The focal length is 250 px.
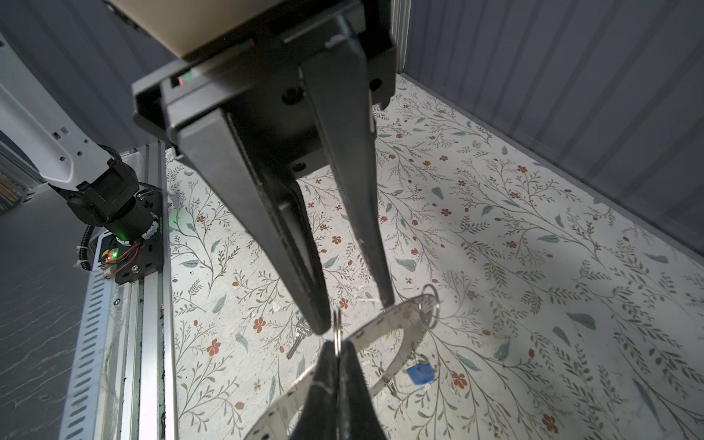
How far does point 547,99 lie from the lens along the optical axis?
0.481 m

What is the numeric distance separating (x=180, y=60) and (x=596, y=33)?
591 mm

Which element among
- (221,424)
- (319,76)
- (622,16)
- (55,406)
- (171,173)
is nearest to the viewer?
(319,76)

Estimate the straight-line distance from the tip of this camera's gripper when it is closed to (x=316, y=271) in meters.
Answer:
0.031

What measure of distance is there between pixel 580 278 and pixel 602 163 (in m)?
0.232

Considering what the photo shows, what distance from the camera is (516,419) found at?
26.6cm

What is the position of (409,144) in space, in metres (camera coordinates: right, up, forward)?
(0.162, 0.150, 0.566)

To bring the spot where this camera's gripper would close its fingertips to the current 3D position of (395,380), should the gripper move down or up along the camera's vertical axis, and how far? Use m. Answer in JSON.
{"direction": "down", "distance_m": 0.137}

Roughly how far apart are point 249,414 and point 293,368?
64mm

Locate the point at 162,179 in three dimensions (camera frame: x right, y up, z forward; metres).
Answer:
(-0.405, 0.076, 0.569)

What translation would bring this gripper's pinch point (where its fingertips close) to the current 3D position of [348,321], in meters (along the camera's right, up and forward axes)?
(0.014, -0.088, 0.248)

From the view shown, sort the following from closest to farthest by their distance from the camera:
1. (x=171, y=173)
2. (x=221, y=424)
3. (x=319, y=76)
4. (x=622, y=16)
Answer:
1. (x=319, y=76)
2. (x=221, y=424)
3. (x=622, y=16)
4. (x=171, y=173)

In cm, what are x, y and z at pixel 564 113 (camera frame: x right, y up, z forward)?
(42.6, 17.8, 46.6)

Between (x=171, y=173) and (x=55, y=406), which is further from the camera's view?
(x=171, y=173)

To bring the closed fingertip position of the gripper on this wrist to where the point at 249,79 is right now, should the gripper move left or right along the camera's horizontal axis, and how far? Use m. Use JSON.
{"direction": "left", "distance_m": 0.029}

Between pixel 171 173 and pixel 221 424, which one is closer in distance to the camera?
pixel 221 424

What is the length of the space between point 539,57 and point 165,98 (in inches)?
24.84

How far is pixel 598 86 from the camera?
409 mm

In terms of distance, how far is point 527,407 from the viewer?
27.1 centimetres

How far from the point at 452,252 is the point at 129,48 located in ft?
2.502

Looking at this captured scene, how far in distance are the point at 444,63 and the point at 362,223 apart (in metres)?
0.755

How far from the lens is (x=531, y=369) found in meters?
0.291

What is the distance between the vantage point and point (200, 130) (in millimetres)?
82

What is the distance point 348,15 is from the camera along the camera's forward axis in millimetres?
84

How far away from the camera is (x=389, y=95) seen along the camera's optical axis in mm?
122

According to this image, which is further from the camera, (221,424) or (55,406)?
(55,406)

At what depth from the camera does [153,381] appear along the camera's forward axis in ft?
1.050
